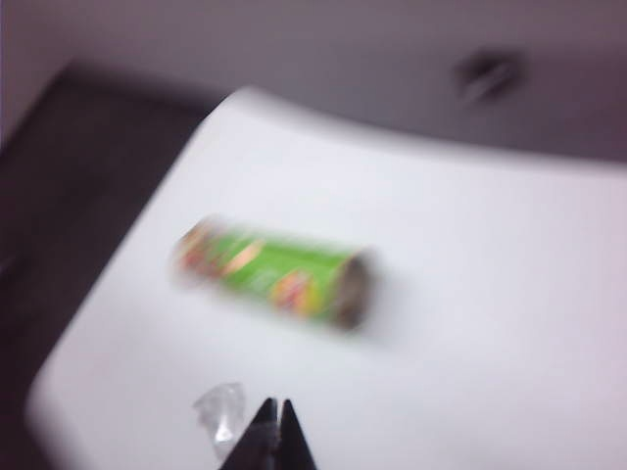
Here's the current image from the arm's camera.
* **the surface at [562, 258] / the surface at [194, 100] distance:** 2.0 metres
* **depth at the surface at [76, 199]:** 2.3 metres
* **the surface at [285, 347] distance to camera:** 0.4 metres
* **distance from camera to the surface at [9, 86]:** 2.8 metres
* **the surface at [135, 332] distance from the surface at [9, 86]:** 3.1 metres
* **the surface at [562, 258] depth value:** 0.3 metres
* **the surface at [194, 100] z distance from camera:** 2.1 metres
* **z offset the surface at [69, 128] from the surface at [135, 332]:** 2.2 metres
